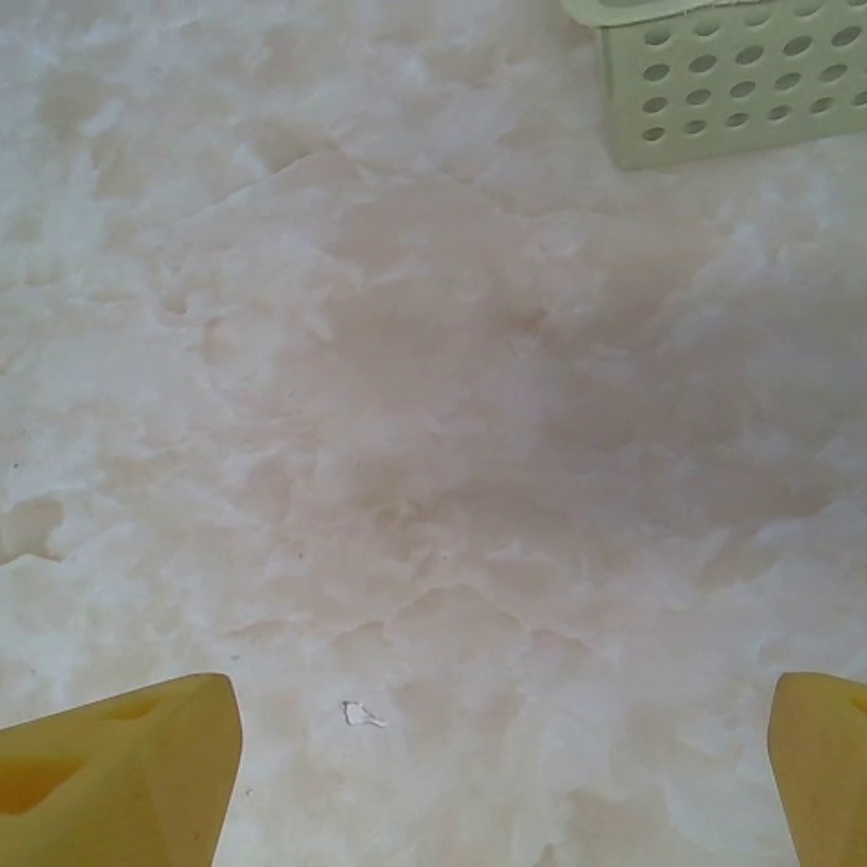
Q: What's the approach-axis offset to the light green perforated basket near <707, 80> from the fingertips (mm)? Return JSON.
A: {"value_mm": 195}
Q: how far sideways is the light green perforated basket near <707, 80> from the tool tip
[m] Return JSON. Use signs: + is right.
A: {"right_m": 0.07}
